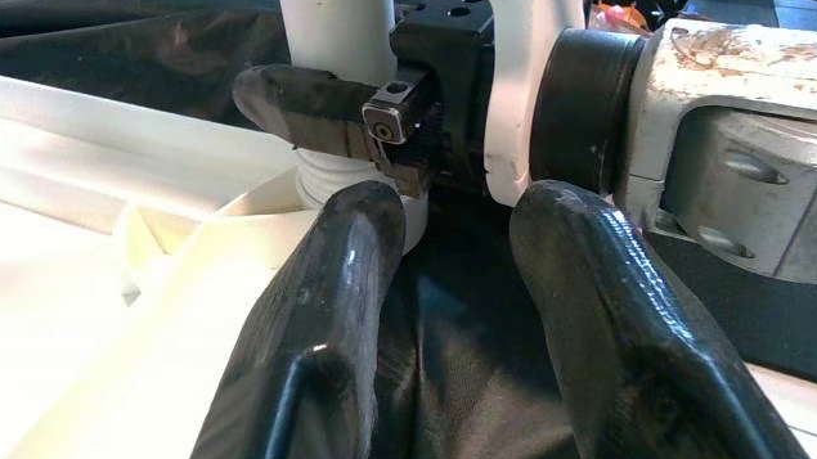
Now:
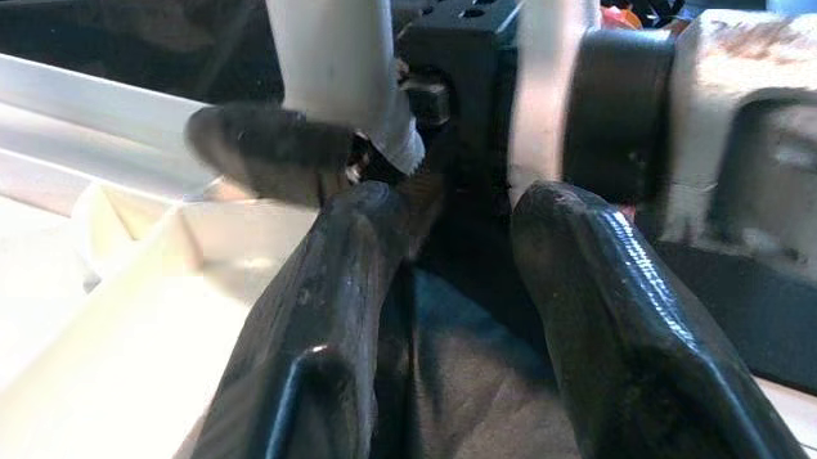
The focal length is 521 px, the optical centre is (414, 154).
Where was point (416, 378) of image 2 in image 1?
[421, 378]
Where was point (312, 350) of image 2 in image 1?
on the gripper
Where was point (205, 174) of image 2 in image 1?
[230, 191]
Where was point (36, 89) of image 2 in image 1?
[68, 117]
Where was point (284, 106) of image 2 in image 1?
moved
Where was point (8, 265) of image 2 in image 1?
[53, 280]
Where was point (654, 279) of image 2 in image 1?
on the gripper
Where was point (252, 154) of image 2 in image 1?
moved
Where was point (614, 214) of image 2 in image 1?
on the gripper
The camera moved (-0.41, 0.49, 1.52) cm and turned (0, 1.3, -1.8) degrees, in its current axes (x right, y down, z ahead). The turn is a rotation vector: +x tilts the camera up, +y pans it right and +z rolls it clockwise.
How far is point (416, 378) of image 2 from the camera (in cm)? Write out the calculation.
In image 1: (421, 378)
Lens distortion: small
Without the rotation = (421, 378) rotated by (0, -1.3, 1.8) degrees = (402, 378)
Shift in x = 402 − 416 = -14 px
Pixels from centre = 402 − 414 = -12 px
Depth = (focal length × move right − pixels from centre × move ahead) ÷ shift = (521 × (-0.41) − (-12) × 1.52) ÷ (-14) = (-213.61 − (-18.24)) ÷ (-14) = -195.37 ÷ (-14) = 14.0 cm
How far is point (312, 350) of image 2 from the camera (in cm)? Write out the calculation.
In image 1: it moves with the camera, so can't triangulate
Depth ≈ 5.8 cm
